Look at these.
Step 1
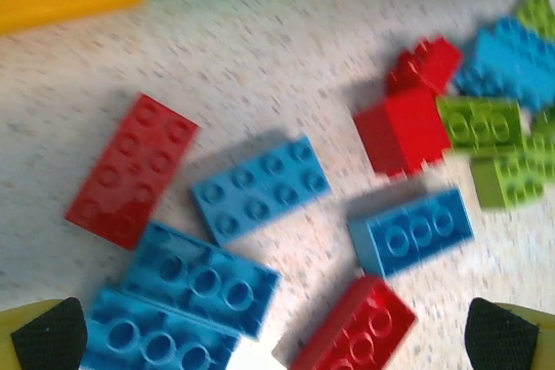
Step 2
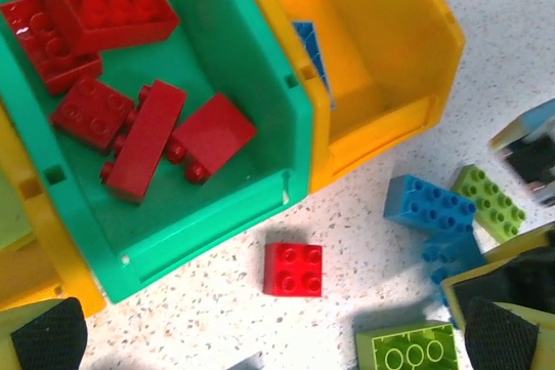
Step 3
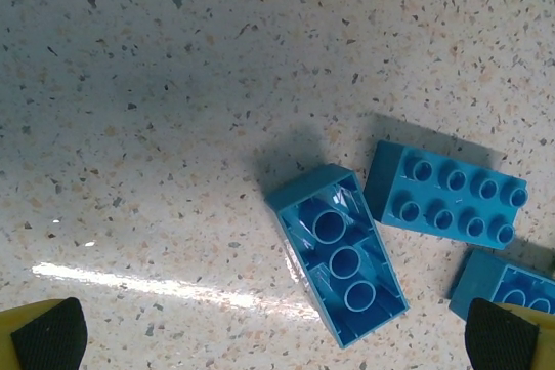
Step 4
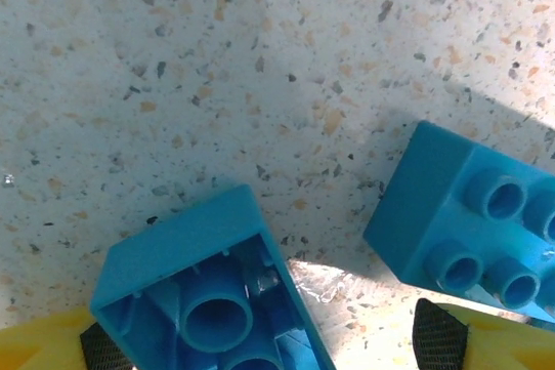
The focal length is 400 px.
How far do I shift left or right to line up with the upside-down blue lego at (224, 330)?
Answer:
left by 1.0 centimetres
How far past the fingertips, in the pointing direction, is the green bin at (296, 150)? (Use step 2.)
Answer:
about 12.2 centimetres
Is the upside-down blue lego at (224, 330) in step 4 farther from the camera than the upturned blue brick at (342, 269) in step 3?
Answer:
no
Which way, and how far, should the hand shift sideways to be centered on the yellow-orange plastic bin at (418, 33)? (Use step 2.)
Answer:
right by 9.2 centimetres
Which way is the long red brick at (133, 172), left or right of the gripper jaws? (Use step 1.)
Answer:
left
